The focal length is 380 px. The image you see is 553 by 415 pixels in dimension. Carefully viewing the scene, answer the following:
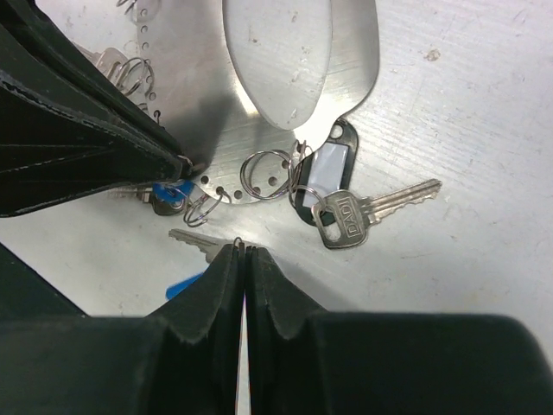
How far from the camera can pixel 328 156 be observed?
0.556 ft

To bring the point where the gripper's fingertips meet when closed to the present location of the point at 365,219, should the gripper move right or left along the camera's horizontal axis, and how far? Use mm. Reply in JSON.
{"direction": "right", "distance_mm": 51}

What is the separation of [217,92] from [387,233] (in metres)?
0.106

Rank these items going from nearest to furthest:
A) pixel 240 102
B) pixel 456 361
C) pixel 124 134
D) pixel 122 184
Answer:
pixel 456 361 < pixel 124 134 < pixel 122 184 < pixel 240 102

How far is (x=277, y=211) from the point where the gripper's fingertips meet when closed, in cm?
3.4

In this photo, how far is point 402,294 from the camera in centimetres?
15.9

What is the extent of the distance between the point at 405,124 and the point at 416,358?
14.3 cm

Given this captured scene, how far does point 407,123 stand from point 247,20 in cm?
9.2

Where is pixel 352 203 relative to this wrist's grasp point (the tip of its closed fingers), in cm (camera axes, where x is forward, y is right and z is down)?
(1.7, 4.5, -2.0)

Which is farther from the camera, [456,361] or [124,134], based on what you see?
[124,134]

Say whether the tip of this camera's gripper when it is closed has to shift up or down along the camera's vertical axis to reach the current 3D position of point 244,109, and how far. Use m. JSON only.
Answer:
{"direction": "up", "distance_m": 0.066}

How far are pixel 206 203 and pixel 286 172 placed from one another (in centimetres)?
4.4

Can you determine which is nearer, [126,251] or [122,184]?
[122,184]

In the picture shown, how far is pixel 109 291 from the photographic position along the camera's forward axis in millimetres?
203

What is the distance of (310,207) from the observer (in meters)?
0.171

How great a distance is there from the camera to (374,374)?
0.031 m

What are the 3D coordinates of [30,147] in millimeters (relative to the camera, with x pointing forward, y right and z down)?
(124, -85, -21)

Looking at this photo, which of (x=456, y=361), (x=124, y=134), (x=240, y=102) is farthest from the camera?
(x=240, y=102)

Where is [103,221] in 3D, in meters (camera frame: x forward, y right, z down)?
(0.206, -0.098, 0.008)

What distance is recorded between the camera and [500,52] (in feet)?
0.496

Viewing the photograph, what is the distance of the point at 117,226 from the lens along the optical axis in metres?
0.203

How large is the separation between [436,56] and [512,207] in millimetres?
68

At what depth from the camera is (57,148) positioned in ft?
0.423

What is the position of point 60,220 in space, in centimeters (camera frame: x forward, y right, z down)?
(21.5, -12.9, 0.8)

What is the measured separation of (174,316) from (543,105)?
153 mm

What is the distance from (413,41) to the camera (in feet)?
0.527
